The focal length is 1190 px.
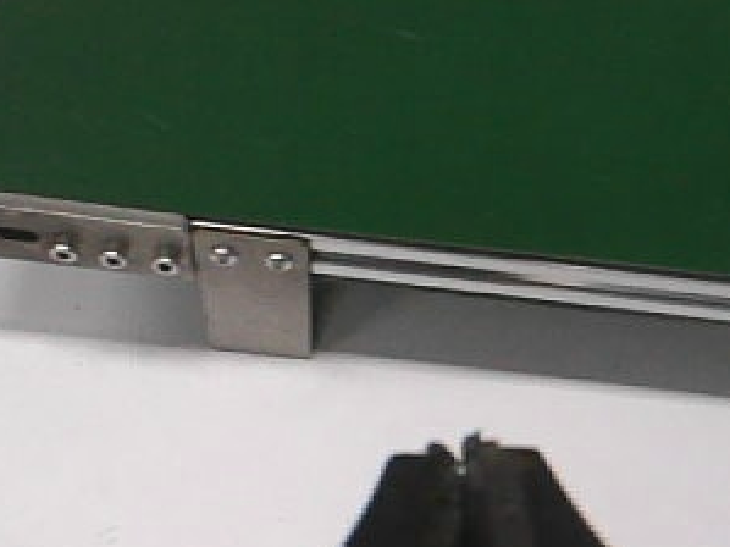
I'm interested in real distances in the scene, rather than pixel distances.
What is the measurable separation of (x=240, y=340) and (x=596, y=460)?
12.3 centimetres

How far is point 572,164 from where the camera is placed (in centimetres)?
36.0

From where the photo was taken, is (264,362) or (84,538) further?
(264,362)

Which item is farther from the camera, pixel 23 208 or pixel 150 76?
pixel 150 76

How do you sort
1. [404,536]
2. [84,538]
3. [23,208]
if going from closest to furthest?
[404,536] < [23,208] < [84,538]

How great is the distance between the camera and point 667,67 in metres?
0.383

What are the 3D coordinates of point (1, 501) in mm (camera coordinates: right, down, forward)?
(-109, 69, 373)

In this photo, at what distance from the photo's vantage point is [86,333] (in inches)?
15.93

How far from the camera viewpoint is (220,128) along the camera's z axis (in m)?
0.363

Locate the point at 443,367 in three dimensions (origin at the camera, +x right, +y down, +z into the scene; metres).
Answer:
(0.026, 0.032, 0.402)

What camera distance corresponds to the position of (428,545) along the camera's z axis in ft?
0.327

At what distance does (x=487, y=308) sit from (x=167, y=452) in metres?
0.117

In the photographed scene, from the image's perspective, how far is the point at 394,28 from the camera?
0.388 m

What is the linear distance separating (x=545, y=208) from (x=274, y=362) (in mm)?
108

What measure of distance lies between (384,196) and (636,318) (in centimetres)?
11.6

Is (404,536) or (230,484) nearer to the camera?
(404,536)

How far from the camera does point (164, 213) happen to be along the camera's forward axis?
13.56 inches

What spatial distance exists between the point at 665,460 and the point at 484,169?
0.115m

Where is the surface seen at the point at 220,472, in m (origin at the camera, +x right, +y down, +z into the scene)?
(-0.045, 0.062, 0.379)

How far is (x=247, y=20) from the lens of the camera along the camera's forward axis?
15.22 inches

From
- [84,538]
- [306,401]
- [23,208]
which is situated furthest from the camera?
[306,401]

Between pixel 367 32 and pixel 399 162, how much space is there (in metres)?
0.053

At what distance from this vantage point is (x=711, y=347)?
0.409 meters
